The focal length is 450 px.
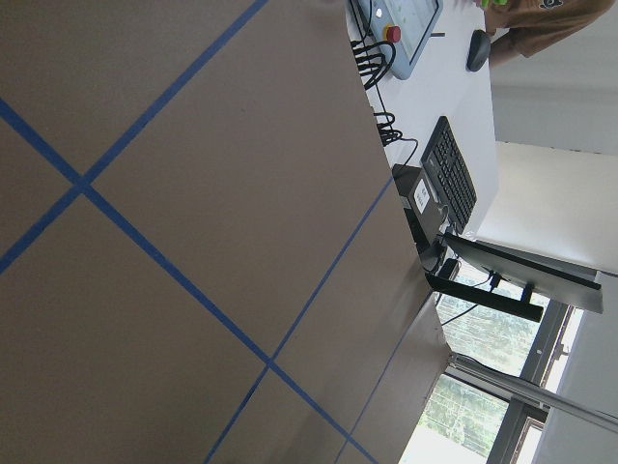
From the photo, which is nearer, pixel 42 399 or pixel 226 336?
pixel 42 399

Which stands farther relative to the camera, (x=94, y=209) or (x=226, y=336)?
(x=226, y=336)

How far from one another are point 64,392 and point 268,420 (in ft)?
1.176

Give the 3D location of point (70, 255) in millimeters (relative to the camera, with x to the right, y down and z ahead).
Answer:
(-214, 20, 403)

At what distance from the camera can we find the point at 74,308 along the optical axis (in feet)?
1.375

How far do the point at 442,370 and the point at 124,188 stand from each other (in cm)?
118.3

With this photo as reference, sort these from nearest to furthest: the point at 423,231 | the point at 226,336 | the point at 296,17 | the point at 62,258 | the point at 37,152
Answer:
the point at 37,152 → the point at 62,258 → the point at 296,17 → the point at 226,336 → the point at 423,231

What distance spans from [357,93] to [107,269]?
43.9 centimetres

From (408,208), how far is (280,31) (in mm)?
596

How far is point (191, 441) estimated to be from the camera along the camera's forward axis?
0.586 meters

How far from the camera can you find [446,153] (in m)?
1.205

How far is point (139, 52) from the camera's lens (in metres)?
0.405

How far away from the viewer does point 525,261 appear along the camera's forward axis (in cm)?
93.9

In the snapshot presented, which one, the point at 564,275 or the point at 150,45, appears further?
the point at 564,275

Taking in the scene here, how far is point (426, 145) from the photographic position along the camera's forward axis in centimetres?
110.8

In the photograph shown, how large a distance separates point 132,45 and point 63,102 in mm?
81

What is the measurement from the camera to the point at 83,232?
40.7 cm

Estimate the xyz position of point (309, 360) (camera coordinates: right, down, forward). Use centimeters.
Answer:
(0.1, 21.4, 76.0)

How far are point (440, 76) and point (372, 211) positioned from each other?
479 mm

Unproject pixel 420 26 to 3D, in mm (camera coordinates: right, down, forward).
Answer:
(228, -423, 915)

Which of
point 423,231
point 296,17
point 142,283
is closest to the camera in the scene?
point 142,283

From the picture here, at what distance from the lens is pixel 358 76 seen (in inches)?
26.37

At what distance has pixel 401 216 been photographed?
2.924 feet
